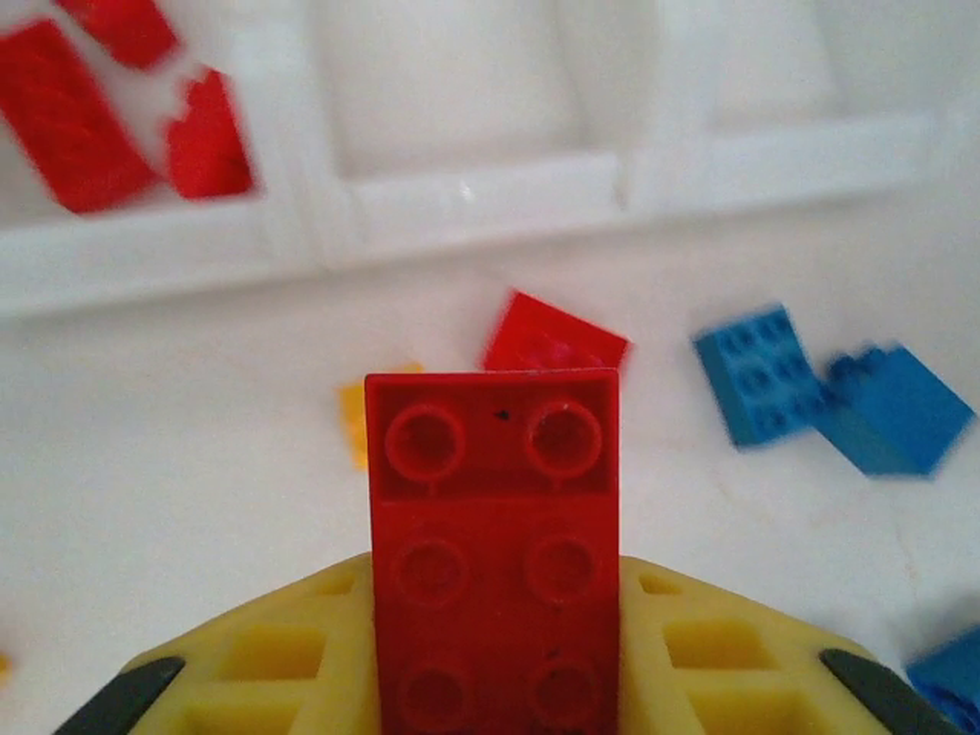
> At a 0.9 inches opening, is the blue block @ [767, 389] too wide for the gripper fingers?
yes
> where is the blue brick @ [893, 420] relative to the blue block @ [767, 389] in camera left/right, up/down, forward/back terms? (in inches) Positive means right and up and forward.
(1.6, -0.4, -0.3)
